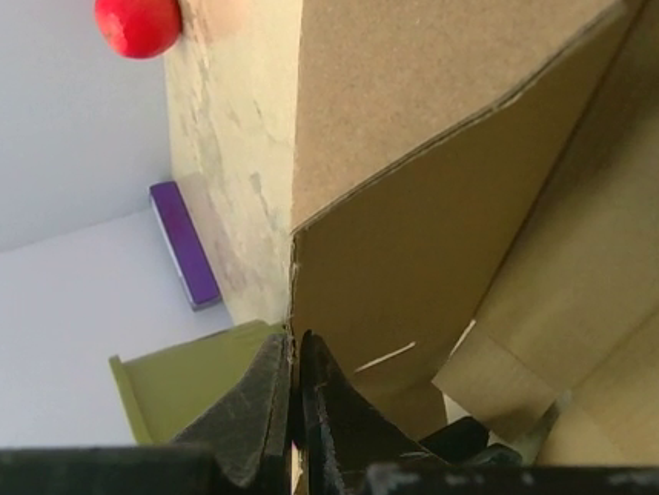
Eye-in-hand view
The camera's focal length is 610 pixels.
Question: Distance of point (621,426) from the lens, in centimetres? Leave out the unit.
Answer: 22.7

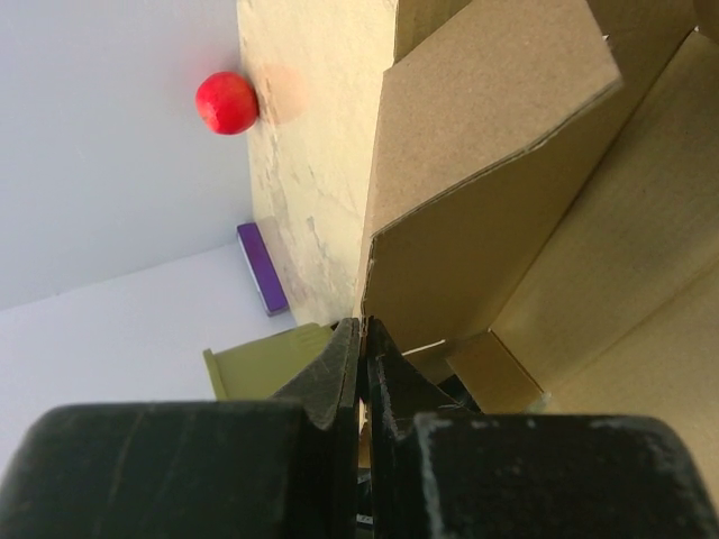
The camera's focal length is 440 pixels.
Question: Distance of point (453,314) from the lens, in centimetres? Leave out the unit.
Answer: 20.1

